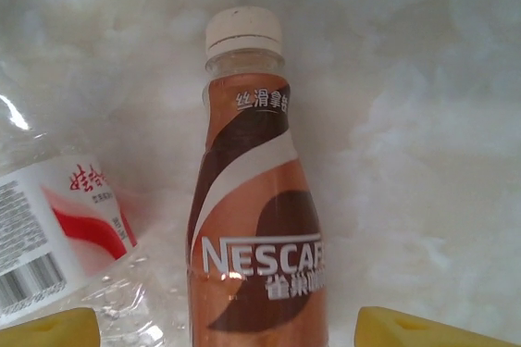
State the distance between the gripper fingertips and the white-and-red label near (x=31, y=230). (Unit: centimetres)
8.1
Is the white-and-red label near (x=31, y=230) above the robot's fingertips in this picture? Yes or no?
Yes.
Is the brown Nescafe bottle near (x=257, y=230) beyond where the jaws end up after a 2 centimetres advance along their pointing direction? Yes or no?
Yes.
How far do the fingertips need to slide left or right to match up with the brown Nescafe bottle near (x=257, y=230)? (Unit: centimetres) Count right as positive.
1.1
